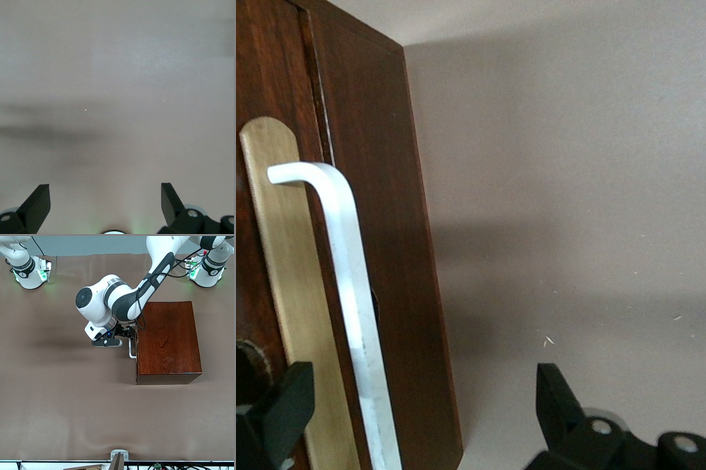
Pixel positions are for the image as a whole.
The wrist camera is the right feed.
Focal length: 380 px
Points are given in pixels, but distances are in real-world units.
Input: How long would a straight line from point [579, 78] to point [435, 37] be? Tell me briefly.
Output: The Euclidean distance from point [579, 78] to point [435, 37] measures 10.9 centimetres.
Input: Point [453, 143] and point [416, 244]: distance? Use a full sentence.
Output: The actual distance between point [453, 143] and point [416, 244] is close to 8.1 centimetres.
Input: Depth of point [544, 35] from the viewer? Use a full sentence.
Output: The estimated depth of point [544, 35] from the camera is 25.3 centimetres.
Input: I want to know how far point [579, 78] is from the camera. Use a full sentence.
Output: From where the picture was taken, point [579, 78] is about 25.1 centimetres away.
